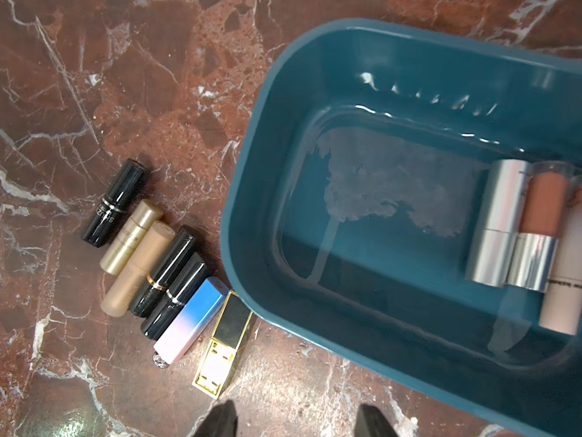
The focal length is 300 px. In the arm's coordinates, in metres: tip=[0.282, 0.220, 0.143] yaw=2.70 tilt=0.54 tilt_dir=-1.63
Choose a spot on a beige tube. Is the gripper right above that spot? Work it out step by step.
Beige tube: pixel (154, 244)
Where the gripper would land: (321, 350)
Error right in the picture ≈ -0.142 m
Error up in the picture ≈ 0.055 m
Picture right, in the arm's axes = (cos(yaw), sin(yaw)) = (cos(2.70), sin(2.70)) = (-0.904, 0.427)
Picture up, in the arm's axes = (-sin(yaw), cos(yaw)) = (-0.427, -0.904)
Move = error right * picture right + error up * picture up = -0.142 * (-0.904, 0.427) + 0.055 * (-0.427, -0.904) = (0.105, -0.110) m
New position = tip + move = (0.282, 0.220) + (0.105, -0.110) = (0.387, 0.110) m
Distance to move = sqrt(0.105^2 + (-0.110)^2) = 0.152 m
Lined up (within 0.02 m)? 0.152 >= 0.02, so no
